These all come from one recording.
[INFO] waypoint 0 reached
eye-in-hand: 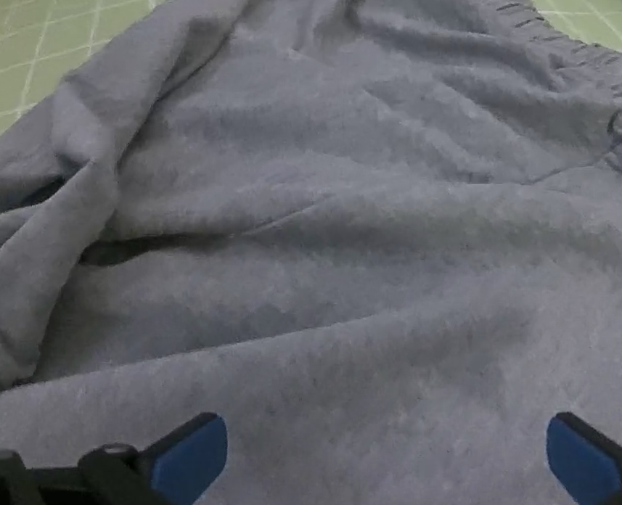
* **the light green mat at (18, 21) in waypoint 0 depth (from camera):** 292 millimetres
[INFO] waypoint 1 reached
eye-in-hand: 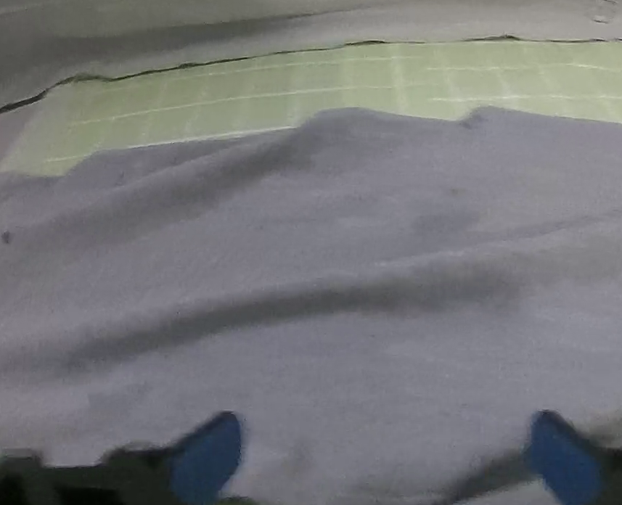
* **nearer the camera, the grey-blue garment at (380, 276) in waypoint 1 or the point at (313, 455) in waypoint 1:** The point at (313, 455) in waypoint 1
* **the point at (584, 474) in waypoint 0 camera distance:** 90 millimetres
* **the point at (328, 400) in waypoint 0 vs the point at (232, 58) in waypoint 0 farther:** The point at (232, 58) in waypoint 0
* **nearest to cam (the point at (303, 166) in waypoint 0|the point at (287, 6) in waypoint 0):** The point at (303, 166) in waypoint 0
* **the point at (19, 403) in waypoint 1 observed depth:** 227 millimetres
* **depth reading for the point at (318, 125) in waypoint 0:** 231 millimetres
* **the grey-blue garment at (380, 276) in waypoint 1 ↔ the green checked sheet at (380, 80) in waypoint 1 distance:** 187 millimetres
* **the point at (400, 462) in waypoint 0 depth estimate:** 148 millimetres
